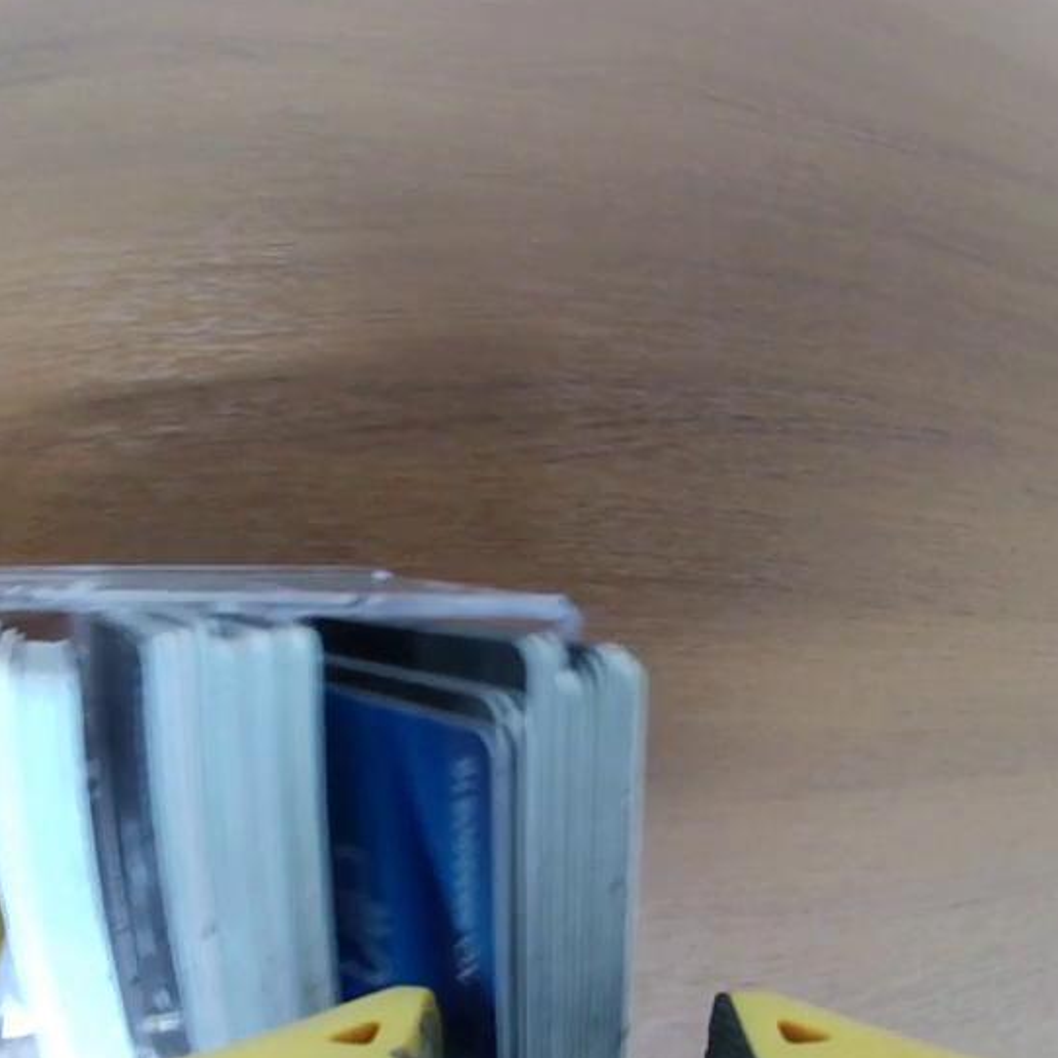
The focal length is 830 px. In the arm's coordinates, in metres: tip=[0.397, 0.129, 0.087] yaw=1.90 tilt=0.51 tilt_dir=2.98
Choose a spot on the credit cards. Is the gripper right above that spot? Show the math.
Credit cards: pixel (426, 861)
Going straight down, the gripper lands at: (623, 990)
Gap right in the picture ≈ -0.022 m
Gap up in the picture ≈ 0.018 m
Picture right, in the arm's axes = (cos(yaw), sin(yaw)) = (cos(1.90), sin(1.90)) = (-0.323, 0.946)
Picture up, in the arm's axes = (-sin(yaw), cos(yaw)) = (-0.946, -0.323)
Move = gap right * picture right + gap up * picture up = -0.022 * (-0.323, 0.946) + 0.018 * (-0.946, -0.323) = (-0.010, -0.027) m
Goal = tip + move = (0.397, 0.129) + (-0.010, -0.027) = (0.387, 0.102) m
Distance to move = sqrt((-0.010)^2 + (-0.027)^2) = 0.029 m
Lined up (within 0.02 m)? 0.029 >= 0.02, so no
